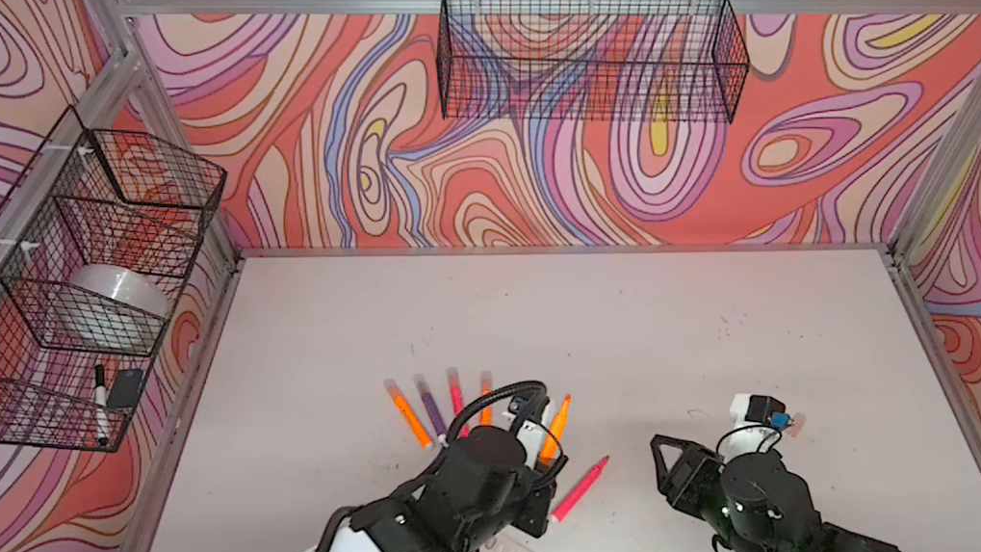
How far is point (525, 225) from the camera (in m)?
1.252
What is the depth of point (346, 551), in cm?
56.0
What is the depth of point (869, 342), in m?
1.119
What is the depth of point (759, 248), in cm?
128.7
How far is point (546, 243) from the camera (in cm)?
128.2
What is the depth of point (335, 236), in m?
1.249
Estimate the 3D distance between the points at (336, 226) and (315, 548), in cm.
80.0
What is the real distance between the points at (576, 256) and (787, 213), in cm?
38.0
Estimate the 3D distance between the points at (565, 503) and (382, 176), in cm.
60.9
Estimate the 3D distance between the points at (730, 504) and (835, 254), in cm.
80.0
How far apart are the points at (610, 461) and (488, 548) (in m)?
0.211
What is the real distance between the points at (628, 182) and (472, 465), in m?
0.723
